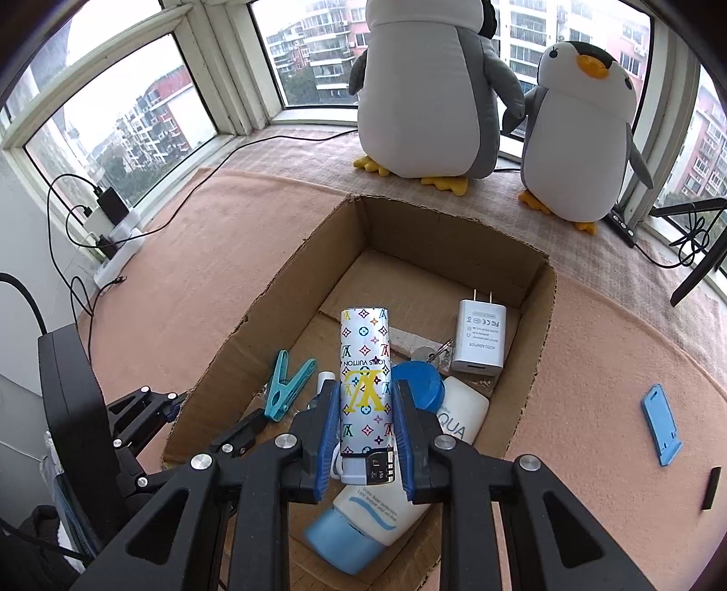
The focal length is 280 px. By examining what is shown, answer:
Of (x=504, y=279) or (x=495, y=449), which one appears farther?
(x=504, y=279)

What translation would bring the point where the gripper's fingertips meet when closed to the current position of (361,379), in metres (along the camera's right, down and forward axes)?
(-0.003, -0.010, -0.013)

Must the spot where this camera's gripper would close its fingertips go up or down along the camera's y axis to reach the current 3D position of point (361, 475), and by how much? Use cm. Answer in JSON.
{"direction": "down", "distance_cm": 2.9}

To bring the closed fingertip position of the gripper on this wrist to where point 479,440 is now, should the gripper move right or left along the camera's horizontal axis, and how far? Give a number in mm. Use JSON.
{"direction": "right", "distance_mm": 70}

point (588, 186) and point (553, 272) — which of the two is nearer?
point (553, 272)

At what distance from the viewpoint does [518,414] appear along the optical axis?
0.393 ft

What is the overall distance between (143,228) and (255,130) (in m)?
0.319

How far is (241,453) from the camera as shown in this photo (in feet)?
0.510

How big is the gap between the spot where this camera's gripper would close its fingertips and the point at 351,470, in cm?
3.8

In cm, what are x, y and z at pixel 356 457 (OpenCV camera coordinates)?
(-0.4, 5.8, 10.4)

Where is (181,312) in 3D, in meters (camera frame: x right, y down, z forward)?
(-0.209, -0.004, 0.270)

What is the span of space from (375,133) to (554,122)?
0.202 meters

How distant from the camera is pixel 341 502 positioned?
13.6 cm

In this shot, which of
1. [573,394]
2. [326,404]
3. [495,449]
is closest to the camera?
[326,404]

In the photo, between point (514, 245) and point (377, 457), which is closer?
point (377, 457)

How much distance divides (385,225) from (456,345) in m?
0.115

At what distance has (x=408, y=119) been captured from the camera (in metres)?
0.241

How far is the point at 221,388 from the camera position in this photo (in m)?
0.172

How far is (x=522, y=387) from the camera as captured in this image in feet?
0.433

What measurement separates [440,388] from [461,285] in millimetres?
101

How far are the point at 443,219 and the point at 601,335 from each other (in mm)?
180

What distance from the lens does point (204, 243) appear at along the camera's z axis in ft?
1.045

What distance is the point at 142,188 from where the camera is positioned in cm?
39.3

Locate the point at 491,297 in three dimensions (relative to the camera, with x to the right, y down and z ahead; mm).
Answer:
(104, -15, 214)

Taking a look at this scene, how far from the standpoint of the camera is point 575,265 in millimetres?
226

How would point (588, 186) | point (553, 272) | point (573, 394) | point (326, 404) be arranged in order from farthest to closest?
point (588, 186) → point (573, 394) → point (553, 272) → point (326, 404)

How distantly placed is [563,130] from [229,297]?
378 mm
